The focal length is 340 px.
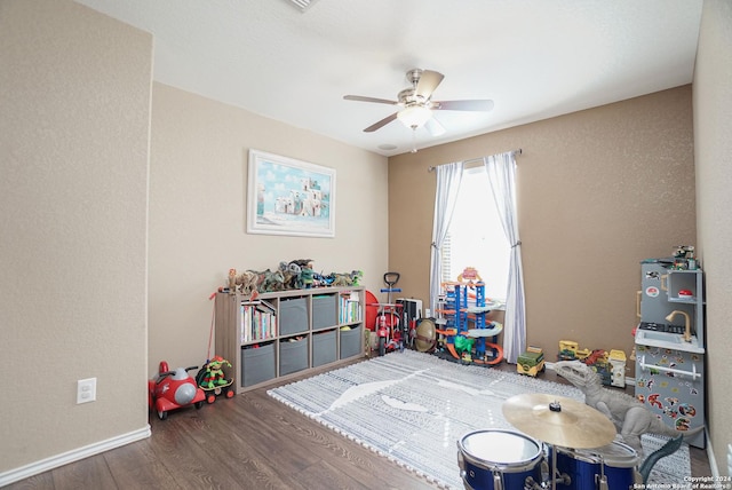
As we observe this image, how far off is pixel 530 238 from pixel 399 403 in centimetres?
234

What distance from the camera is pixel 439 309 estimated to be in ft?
14.4

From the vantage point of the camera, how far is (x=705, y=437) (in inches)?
87.4

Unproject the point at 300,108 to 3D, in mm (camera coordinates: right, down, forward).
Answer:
(-682, -1418, 3543)

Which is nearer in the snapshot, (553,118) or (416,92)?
(416,92)

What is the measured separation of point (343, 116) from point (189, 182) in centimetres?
172

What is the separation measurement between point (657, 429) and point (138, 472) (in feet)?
9.59

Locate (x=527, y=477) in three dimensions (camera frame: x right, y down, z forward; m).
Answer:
(0.64, 0.92, 1.35)

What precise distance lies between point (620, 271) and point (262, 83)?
3761mm

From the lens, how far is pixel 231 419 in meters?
2.57

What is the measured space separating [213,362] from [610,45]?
12.9 feet

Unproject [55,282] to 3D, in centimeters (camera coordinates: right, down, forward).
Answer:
(-183, 22, 201)

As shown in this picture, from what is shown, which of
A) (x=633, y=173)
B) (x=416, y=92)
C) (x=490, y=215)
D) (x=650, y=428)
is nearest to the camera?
(x=650, y=428)

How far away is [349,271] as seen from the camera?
4.66 m

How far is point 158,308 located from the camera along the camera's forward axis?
9.73 ft

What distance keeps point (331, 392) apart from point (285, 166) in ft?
8.02

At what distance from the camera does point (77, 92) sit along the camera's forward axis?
6.89 ft

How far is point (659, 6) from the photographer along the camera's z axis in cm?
203

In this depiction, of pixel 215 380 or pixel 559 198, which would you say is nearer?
pixel 215 380

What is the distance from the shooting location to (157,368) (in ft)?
9.68

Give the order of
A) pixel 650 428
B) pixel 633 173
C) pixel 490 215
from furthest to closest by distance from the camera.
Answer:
pixel 490 215
pixel 633 173
pixel 650 428

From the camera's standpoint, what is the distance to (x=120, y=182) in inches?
88.7

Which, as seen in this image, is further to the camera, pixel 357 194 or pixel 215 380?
pixel 357 194
